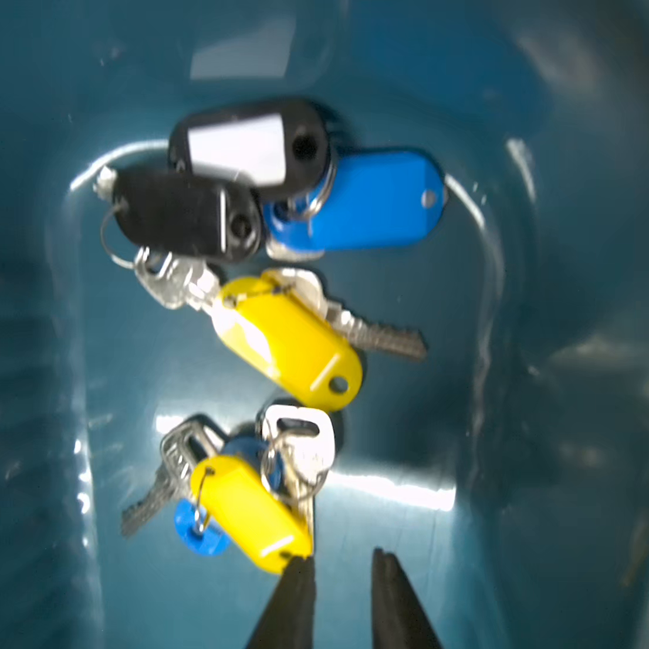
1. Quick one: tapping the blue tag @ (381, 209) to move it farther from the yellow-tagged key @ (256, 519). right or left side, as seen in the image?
Left.
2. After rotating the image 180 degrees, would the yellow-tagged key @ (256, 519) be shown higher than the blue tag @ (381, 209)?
Yes.
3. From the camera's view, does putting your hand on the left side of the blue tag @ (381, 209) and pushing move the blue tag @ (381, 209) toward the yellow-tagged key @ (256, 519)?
No.
